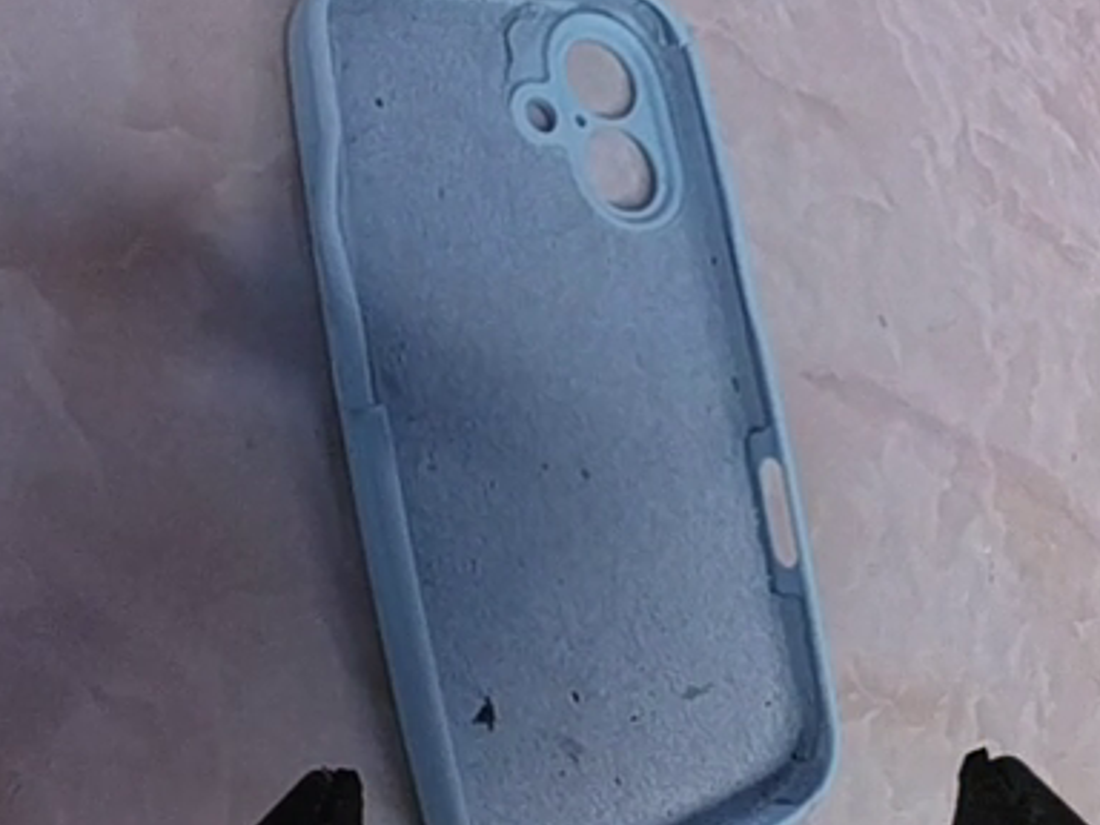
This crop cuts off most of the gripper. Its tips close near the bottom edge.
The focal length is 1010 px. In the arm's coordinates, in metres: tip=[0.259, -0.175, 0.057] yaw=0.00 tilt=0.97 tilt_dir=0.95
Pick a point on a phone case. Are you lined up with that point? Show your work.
Phone case: pixel (568, 445)
Spot straight below the gripper: (446, 762)
Error right in the picture ~ 0.024 m
Error up in the picture ~ 0.047 m
Picture right, in the arm's axes = (cos(yaw), sin(yaw)) = (cos(0.00), sin(0.00)) = (1.000, 0.000)
Picture up, in the arm's axes = (-sin(yaw), cos(yaw)) = (0.000, 1.000)
Move = error right * picture right + error up * picture up = 0.024 * (1.000, 0.000) + 0.047 * (0.000, 1.000) = (0.024, 0.047) m
Target = tip + move = (0.259, -0.175) + (0.024, 0.047) = (0.283, -0.128) m
Length of the move = sqrt(0.024**2 + 0.047**2) = 0.053 m
Lined up (within 0.02 m)? 0.053 >= 0.02, so no
